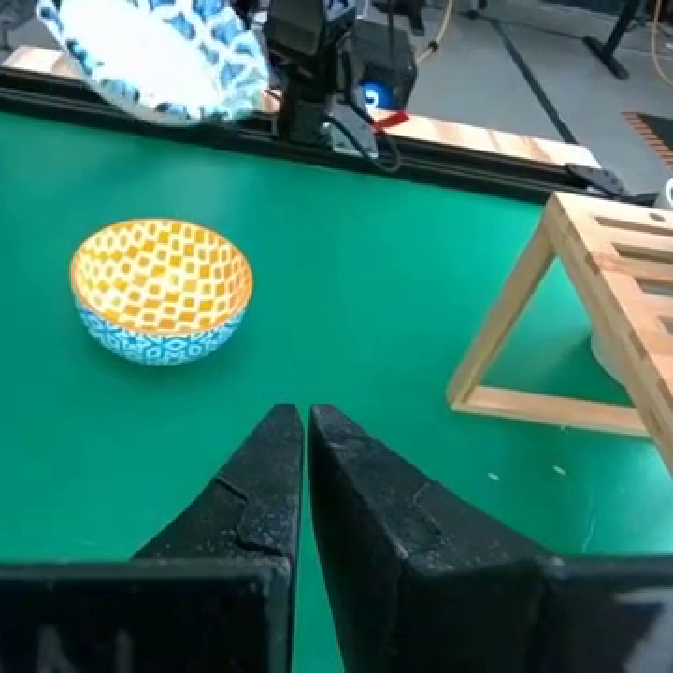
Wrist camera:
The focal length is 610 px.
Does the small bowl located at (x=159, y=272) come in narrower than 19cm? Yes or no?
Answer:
Yes
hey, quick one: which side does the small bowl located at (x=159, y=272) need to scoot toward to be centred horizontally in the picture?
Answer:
Right
